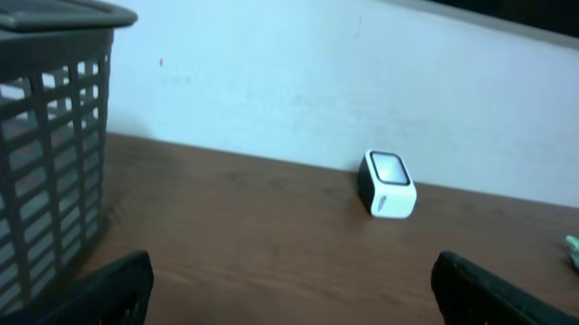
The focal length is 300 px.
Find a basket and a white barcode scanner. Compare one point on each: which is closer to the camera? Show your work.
Basket: at (55, 53), depth ≈ 20.0 cm
White barcode scanner: at (386, 190), depth ≈ 53.6 cm
Compare the depths: 20.0 < 53.6
Closer to the camera: basket
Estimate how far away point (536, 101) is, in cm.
63.6
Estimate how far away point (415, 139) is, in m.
0.670
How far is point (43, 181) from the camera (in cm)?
23.1
